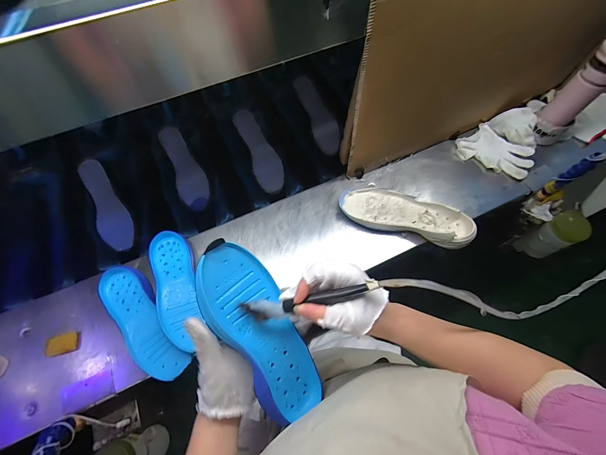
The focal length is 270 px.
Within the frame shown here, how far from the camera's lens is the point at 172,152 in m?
0.70

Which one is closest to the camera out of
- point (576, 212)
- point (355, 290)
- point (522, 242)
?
point (355, 290)

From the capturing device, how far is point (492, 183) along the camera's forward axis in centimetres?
68.9

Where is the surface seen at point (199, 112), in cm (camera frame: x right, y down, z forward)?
(-32.3, -36.1, 85.6)

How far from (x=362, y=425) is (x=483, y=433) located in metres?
0.09

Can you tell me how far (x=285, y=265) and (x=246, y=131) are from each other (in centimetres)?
36.8

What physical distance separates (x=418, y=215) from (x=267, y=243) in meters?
0.34

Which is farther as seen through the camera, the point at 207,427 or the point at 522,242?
the point at 522,242

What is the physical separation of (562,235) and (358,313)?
682mm

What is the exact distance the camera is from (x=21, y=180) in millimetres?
725

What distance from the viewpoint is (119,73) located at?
17.94 inches

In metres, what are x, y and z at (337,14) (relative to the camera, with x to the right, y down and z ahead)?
(0.100, -0.617, 0.791)

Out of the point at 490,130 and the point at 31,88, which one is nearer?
the point at 31,88

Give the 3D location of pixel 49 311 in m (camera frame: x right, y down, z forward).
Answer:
(-0.509, 0.168, 0.550)

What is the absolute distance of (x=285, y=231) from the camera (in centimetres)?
62.0

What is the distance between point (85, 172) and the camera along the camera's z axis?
0.64 metres

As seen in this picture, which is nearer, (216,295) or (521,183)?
(216,295)

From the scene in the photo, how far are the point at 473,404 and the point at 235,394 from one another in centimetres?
24.6

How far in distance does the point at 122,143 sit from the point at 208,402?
2.578 ft

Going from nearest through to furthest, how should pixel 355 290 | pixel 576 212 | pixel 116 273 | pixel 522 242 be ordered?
pixel 355 290
pixel 116 273
pixel 576 212
pixel 522 242

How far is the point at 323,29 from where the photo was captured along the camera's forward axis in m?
0.83

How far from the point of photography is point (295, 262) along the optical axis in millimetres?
594

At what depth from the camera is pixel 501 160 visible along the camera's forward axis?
0.69 metres
